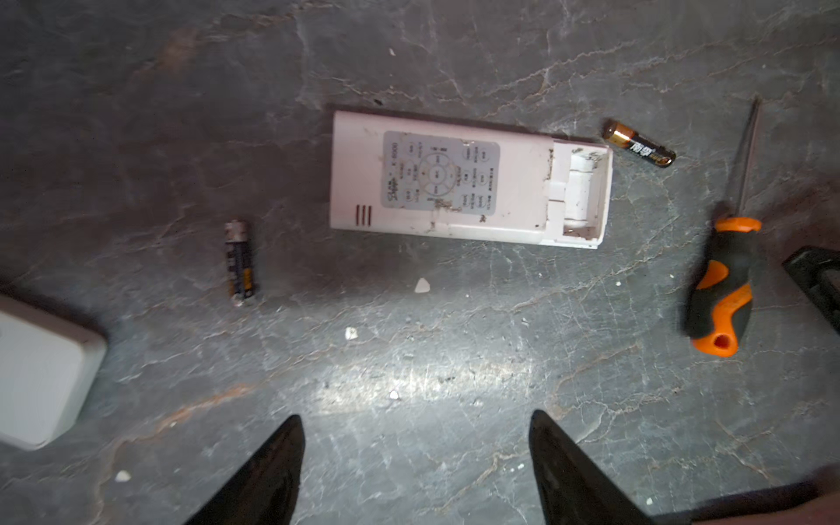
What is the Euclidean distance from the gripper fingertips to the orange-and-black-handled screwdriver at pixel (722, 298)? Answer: 207 millimeters
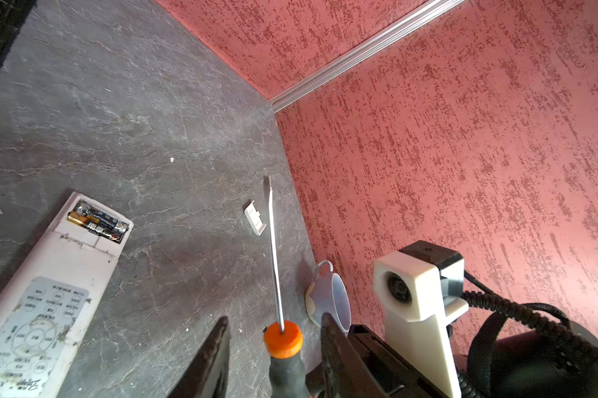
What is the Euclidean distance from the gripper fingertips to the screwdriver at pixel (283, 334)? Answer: 24 millimeters
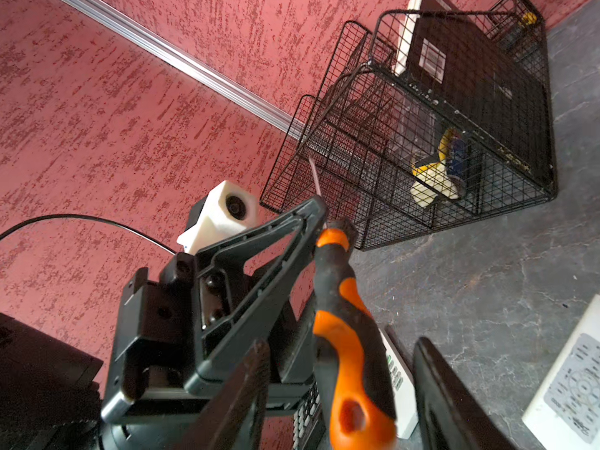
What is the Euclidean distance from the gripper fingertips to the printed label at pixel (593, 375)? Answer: 232 millimeters
